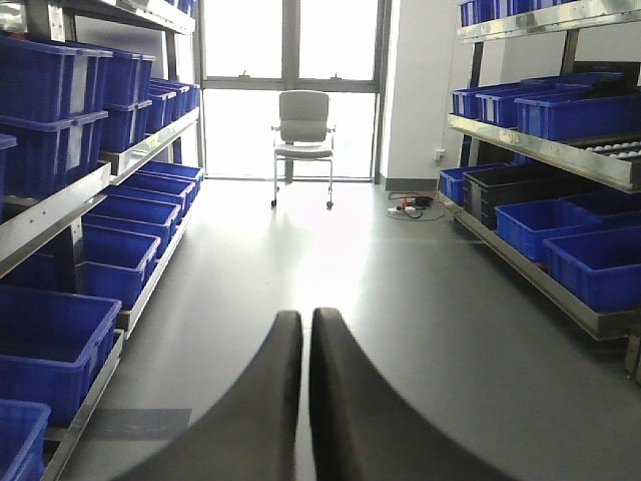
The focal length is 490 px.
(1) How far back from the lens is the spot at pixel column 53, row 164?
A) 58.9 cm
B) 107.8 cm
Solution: B
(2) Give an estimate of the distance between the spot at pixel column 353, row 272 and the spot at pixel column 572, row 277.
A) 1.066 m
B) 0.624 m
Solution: A
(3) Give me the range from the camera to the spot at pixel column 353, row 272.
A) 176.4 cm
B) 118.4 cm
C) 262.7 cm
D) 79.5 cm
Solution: C
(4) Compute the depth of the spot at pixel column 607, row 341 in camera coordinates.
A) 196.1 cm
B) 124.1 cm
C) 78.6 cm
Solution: A
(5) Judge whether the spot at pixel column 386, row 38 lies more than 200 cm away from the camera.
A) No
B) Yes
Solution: B
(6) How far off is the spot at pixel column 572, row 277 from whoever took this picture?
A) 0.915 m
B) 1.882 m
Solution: B
